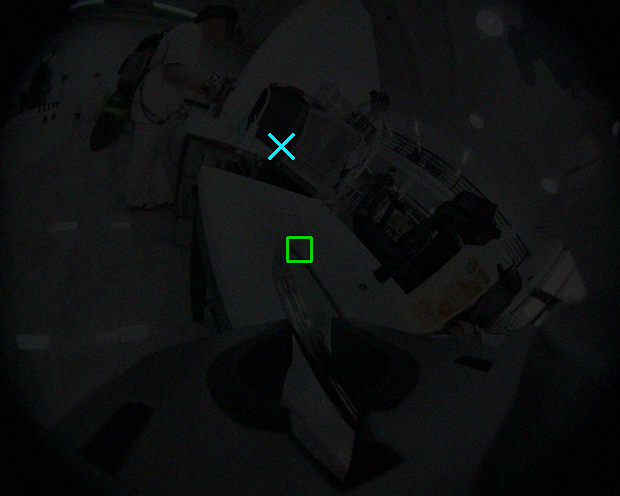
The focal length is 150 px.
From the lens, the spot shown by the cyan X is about 1103 mm away.
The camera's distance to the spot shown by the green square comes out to 409 mm.
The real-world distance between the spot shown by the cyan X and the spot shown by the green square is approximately 1124 mm.
